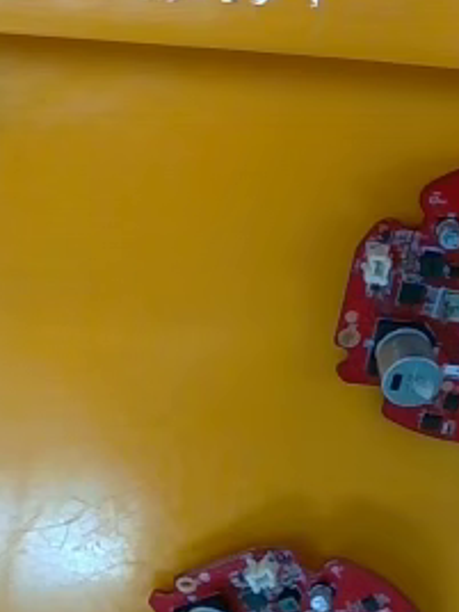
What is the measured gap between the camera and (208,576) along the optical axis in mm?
276

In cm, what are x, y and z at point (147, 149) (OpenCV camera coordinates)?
(-2.1, -4.0, 23.1)

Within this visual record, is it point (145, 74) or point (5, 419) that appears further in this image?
point (5, 419)

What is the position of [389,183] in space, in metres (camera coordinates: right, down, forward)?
(0.043, -0.032, 0.236)

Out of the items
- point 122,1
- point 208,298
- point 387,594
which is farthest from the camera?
point 387,594

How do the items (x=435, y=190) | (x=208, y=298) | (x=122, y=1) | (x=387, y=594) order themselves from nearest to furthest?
(x=122, y=1) < (x=435, y=190) < (x=208, y=298) < (x=387, y=594)

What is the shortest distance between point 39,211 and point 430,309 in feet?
0.351

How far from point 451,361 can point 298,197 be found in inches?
2.54

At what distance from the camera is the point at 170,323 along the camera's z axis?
251mm

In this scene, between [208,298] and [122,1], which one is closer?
[122,1]

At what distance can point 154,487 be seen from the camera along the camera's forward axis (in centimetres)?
27.2

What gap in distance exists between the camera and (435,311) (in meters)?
0.242

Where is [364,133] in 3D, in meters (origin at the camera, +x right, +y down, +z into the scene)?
(0.035, -0.045, 0.231)

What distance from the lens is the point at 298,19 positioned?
158 mm

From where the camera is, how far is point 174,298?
24.8 cm

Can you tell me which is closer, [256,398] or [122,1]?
[122,1]

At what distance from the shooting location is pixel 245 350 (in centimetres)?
25.4

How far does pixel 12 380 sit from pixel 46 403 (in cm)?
1.2

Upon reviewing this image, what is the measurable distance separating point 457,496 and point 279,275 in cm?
9.3

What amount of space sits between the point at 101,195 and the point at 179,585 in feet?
0.405

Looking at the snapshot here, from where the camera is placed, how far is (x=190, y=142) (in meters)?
0.231

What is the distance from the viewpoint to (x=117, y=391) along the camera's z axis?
0.849 ft
